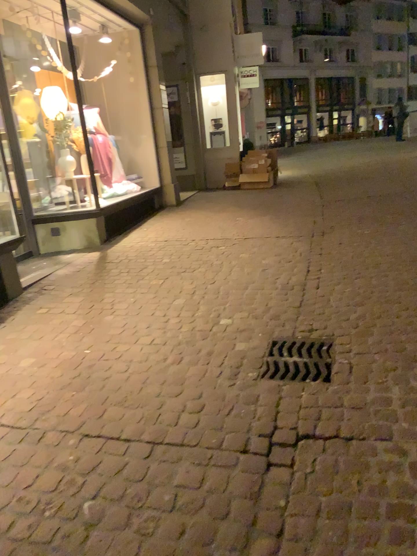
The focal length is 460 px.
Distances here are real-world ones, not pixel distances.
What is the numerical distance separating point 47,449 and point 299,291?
2140mm

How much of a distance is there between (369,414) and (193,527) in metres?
0.90

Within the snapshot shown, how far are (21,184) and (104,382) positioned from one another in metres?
2.18

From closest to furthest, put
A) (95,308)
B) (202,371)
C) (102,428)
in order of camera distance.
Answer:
(102,428), (202,371), (95,308)

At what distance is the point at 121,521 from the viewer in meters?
1.64

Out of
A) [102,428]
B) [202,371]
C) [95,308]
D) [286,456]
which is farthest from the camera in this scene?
[95,308]

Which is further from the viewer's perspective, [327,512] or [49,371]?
[49,371]

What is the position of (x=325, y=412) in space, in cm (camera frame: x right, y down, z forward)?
(54, 64, 208)

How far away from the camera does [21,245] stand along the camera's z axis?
404 centimetres

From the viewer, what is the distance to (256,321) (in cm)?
310

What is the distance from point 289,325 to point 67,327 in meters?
1.55

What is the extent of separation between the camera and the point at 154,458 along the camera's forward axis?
193 cm

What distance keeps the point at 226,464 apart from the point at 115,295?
2182mm

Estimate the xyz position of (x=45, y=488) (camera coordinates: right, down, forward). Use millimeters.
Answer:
(-644, 862, 1827)

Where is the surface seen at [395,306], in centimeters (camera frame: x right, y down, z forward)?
(123, 23, 301)

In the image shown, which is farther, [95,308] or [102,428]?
[95,308]

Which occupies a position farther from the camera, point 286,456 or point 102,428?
point 102,428

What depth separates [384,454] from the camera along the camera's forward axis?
5.83 feet

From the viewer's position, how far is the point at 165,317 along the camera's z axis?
3.29 m

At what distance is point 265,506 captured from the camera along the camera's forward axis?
165 cm

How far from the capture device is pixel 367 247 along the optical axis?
4293 mm

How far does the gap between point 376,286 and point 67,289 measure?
2.55 metres

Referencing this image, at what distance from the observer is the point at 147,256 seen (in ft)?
15.6
